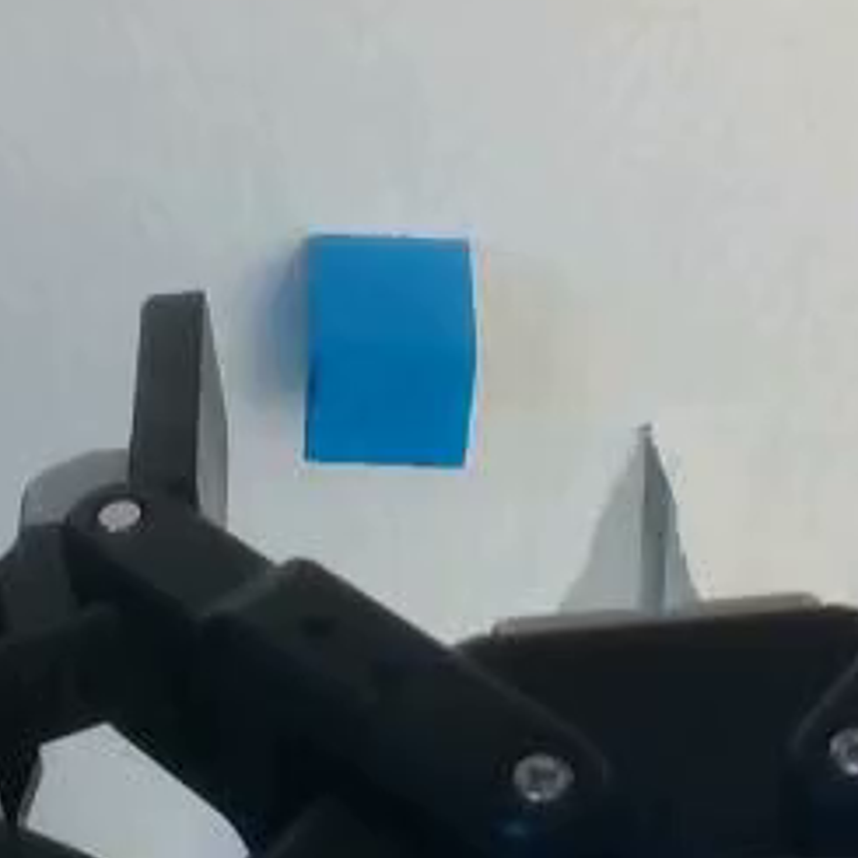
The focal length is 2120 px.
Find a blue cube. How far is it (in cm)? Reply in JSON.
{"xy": [386, 299], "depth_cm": 61.8}
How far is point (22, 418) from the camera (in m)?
0.693
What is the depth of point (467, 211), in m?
0.633
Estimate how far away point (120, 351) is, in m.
0.674
